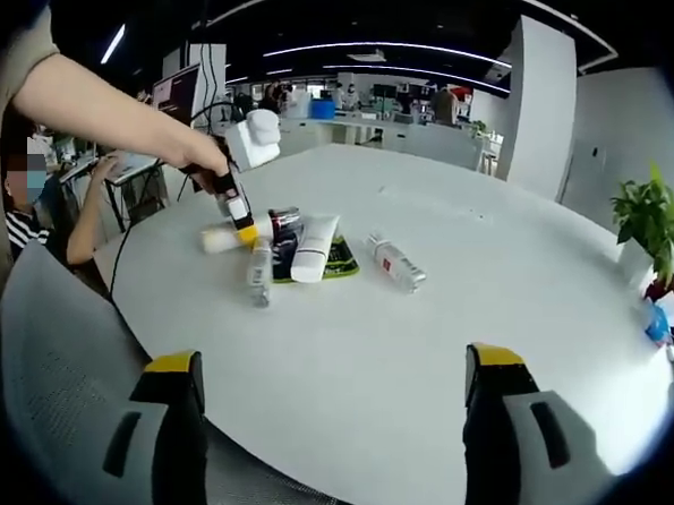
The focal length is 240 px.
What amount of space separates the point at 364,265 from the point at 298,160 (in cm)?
63.5

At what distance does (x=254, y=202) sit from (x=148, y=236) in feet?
0.837

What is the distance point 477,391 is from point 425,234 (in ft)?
1.255

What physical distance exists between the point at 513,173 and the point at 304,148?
2.446 metres

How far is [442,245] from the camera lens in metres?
0.395

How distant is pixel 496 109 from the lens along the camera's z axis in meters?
3.852

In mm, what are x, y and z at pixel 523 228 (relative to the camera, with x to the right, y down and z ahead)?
(490, -60, 481)

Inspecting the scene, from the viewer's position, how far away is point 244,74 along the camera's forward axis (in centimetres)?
413.0

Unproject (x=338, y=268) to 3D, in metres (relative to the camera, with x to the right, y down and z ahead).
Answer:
(0.002, 0.023, 0.330)

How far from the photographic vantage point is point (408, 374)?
0.204 meters

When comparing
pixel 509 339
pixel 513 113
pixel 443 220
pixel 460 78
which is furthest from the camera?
pixel 460 78

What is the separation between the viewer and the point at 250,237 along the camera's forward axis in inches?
13.26

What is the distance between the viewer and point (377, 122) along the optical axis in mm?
2564

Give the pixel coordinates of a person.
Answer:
(30,217)

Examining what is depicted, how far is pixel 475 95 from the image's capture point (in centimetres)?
393.5

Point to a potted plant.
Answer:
[654, 217]

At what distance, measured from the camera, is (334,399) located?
183mm

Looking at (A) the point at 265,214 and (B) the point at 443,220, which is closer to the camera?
(A) the point at 265,214

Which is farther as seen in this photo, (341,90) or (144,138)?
(341,90)
